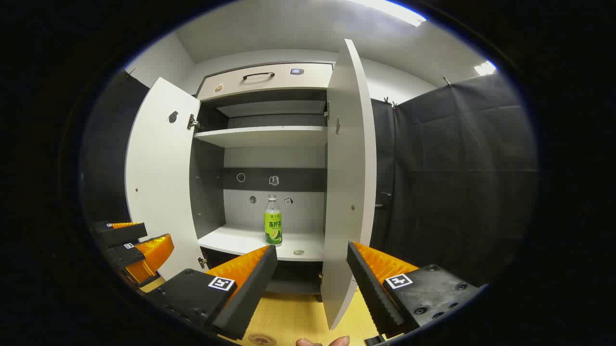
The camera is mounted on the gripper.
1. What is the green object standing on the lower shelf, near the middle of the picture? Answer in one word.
Bottle
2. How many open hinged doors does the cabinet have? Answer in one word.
Two
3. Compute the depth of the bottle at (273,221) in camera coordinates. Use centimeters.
Approximately 51cm.
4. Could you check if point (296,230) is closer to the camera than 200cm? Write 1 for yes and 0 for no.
1
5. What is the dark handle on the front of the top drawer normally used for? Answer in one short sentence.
It is used for pulling the drawer open.
